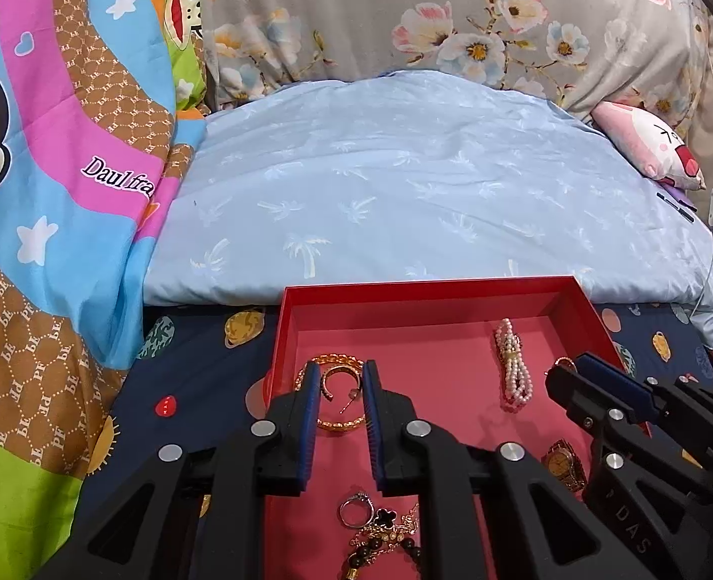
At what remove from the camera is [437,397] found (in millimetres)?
203

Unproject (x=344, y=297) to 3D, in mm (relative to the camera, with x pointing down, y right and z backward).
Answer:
(5, -8, -220)

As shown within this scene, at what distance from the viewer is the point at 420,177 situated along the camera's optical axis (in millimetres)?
359

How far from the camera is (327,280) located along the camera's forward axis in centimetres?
23.7

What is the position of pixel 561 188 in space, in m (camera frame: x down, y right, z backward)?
(-0.154, 0.317, -0.378)

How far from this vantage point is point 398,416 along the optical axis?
0.284ft

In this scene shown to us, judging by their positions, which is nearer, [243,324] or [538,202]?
[243,324]

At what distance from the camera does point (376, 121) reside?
1.779 feet

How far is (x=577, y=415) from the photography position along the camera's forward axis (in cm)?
10.0

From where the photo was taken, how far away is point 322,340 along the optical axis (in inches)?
9.20

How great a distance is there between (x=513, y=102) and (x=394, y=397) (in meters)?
0.970

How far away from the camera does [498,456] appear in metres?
0.064

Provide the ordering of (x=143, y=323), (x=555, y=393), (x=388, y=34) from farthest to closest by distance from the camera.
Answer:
1. (x=388, y=34)
2. (x=143, y=323)
3. (x=555, y=393)

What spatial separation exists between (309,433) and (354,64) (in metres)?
0.976

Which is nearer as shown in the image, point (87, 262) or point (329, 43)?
point (87, 262)

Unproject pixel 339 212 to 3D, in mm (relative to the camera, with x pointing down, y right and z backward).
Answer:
(-78, -17, -302)

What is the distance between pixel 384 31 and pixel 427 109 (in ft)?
1.067

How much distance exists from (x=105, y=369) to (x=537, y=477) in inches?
11.87

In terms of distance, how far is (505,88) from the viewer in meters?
0.755

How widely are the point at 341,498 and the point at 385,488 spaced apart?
0.118m

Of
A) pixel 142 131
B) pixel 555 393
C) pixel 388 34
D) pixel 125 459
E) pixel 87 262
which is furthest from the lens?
pixel 388 34

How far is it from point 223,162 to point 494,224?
15.01 inches
